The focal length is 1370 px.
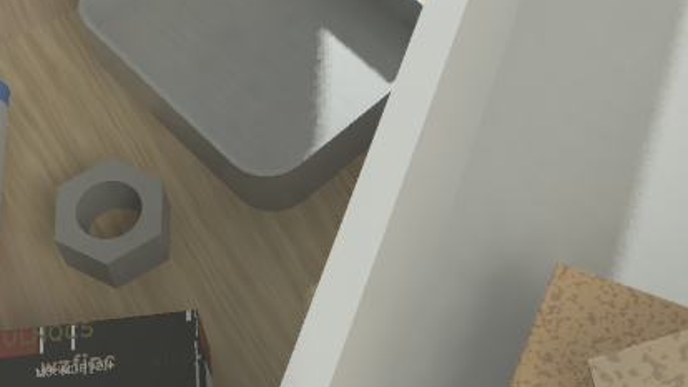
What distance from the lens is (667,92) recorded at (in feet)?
1.74

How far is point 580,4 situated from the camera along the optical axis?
0.55 m

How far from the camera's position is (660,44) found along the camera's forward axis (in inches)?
21.33

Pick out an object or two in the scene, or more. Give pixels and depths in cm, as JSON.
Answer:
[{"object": "tray", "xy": [255, 39], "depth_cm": 55.1}, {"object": "nut", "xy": [105, 196], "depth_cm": 50.9}]

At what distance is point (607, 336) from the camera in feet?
1.43

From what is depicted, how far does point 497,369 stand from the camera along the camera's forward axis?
18.75 inches

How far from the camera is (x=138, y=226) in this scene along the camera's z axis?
1.609ft

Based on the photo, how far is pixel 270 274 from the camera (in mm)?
501
